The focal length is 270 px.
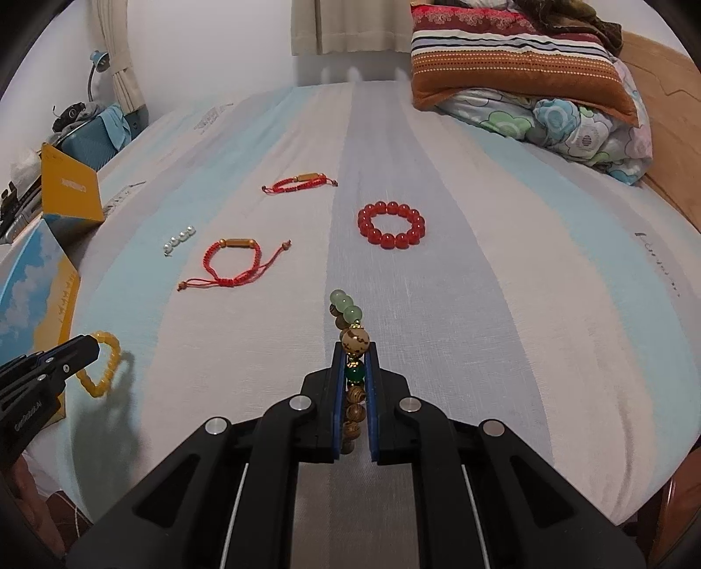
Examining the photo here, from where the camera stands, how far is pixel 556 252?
0.238 meters

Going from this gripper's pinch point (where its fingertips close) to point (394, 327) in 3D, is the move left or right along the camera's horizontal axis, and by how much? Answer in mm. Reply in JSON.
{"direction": "right", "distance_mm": 26}

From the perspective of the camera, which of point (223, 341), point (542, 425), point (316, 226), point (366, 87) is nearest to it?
point (542, 425)

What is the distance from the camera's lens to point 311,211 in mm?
286

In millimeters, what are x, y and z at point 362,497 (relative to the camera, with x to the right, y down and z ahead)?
(3, 119, 116)

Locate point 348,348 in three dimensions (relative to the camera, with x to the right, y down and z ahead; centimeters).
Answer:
(-0.3, 2.6, 10.6)

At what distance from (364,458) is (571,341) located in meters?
0.187

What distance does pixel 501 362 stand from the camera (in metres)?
0.167

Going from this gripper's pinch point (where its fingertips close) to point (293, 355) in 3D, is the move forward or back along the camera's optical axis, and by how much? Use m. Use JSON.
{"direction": "forward", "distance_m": 0.046}

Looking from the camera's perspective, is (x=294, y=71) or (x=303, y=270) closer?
(x=303, y=270)

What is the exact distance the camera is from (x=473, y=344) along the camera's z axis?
0.583 ft

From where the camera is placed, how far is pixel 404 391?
0.084m

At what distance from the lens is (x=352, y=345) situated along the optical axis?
0.347ft

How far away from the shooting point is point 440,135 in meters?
0.506

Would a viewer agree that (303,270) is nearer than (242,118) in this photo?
Yes

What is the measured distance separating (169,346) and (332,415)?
179 millimetres

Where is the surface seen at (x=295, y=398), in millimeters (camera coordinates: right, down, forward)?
(-19, 35, 76)

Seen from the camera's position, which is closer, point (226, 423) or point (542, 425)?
point (226, 423)

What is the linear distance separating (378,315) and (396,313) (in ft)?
0.045

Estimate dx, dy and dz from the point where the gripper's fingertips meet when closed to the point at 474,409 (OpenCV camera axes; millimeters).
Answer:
(73, 43, 18)

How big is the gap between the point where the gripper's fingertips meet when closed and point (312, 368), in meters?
0.054

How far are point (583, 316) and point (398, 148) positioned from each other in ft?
1.300

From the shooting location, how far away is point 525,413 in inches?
5.54

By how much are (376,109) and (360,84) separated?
0.340m

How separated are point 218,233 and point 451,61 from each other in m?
0.701

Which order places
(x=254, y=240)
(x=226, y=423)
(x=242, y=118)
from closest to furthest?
(x=226, y=423)
(x=254, y=240)
(x=242, y=118)

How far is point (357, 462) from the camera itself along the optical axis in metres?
0.130
